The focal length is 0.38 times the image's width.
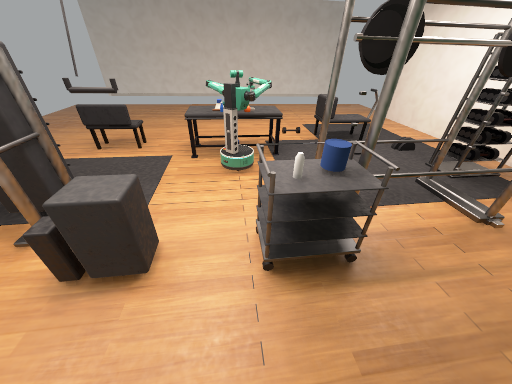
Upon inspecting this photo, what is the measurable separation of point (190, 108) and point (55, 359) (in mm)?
3571

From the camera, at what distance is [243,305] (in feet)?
5.329

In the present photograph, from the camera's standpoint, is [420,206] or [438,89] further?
[438,89]

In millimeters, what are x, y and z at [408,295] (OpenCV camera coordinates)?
(1264, 858, 1725)

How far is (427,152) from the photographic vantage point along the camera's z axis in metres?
4.380

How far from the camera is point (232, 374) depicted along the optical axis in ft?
4.173

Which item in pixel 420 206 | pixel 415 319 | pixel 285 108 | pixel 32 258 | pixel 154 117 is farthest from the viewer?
pixel 285 108

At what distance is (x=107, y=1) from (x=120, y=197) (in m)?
10.259

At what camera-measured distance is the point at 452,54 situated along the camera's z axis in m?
4.803

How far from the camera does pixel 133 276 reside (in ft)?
5.944

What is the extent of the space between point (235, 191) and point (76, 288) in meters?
1.909

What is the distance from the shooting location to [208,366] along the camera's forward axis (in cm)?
130.2

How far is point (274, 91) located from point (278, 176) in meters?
9.566

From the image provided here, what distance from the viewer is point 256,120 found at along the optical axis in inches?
246.43

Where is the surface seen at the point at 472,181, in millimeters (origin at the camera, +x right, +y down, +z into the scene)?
(3503, -170, 3366)

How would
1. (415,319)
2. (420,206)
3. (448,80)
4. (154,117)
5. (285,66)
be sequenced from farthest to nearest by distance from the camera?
(285,66)
(154,117)
(448,80)
(420,206)
(415,319)

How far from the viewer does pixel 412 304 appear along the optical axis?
5.454 feet

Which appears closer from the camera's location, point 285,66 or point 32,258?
point 32,258

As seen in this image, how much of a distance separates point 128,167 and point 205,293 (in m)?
2.783

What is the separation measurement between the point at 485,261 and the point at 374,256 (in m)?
1.077

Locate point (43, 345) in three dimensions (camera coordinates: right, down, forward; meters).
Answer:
(-1.403, 1.014, 1.374)

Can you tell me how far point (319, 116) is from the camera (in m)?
4.700
